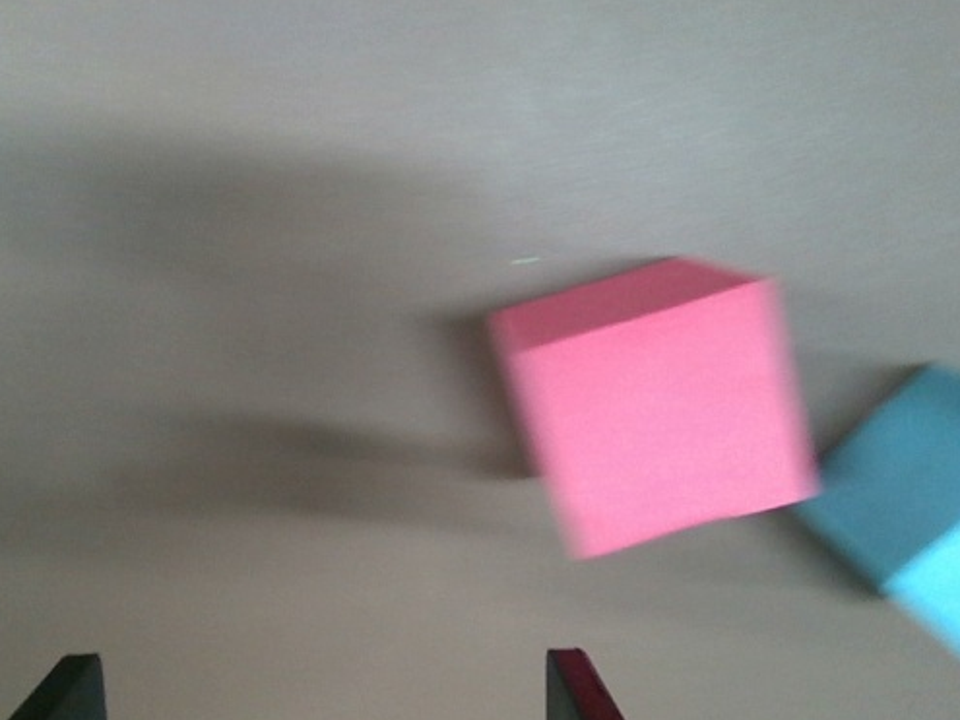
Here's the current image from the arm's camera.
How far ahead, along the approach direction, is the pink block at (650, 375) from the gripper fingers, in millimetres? around 23 millimetres
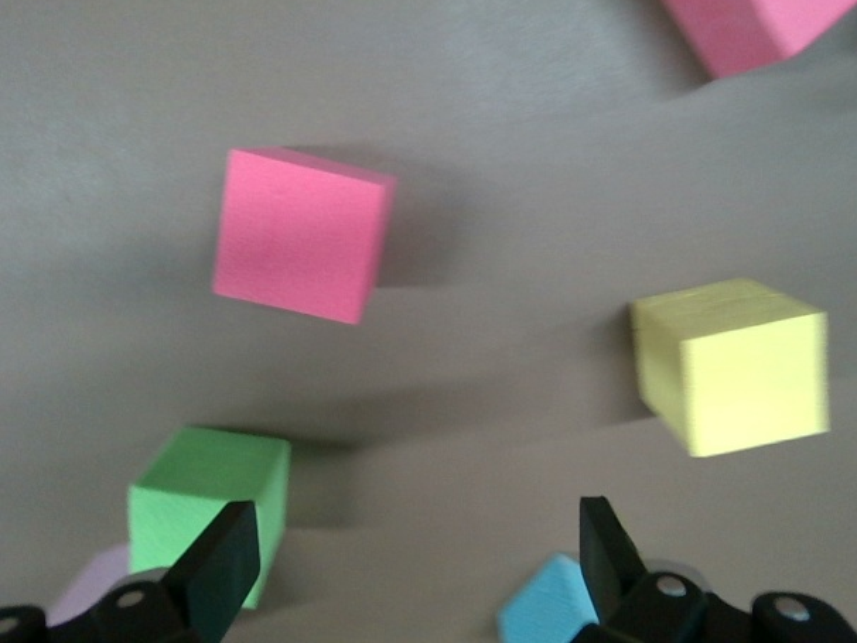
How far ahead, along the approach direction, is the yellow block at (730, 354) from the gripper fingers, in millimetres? around 73 millimetres
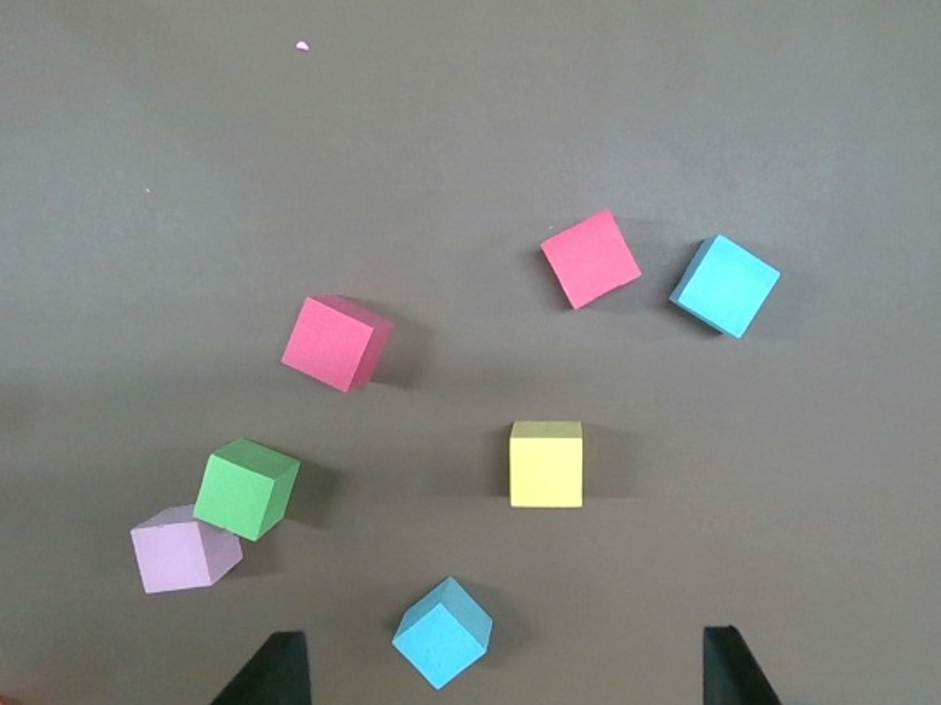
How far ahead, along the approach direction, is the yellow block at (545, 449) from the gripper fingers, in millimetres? around 382 millimetres
